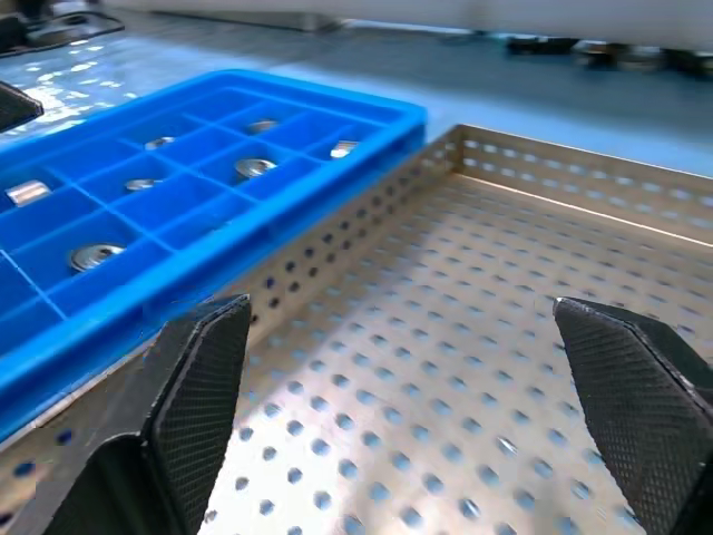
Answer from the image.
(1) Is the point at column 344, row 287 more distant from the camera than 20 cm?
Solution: yes
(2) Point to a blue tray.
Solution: column 224, row 255
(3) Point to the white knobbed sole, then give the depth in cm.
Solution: I can't spot any white knobbed sole.
